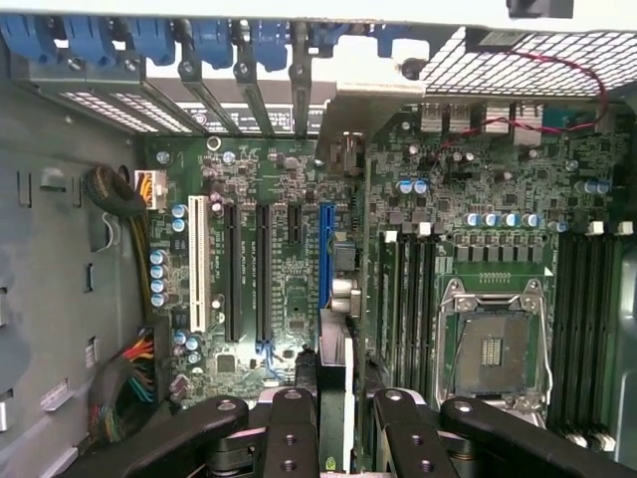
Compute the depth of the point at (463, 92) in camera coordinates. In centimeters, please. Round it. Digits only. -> 22
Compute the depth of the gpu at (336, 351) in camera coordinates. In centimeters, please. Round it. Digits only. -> 13
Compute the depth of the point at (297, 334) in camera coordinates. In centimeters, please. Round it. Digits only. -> 26
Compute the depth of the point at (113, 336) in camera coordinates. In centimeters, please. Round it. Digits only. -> 22
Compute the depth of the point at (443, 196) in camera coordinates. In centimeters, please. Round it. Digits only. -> 26
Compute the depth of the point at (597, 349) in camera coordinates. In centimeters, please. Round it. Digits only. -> 27
